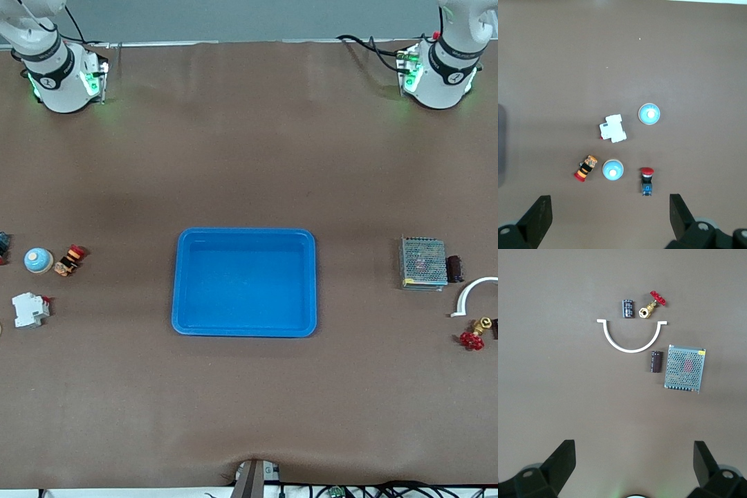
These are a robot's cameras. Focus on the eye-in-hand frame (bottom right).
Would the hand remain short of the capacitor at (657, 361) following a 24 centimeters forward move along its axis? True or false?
True.

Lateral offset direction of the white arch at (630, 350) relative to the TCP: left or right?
Left, as far as I can tell.

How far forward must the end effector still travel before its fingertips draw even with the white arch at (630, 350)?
Something like 16.7 inches.

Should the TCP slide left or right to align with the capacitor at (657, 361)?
The answer is right.

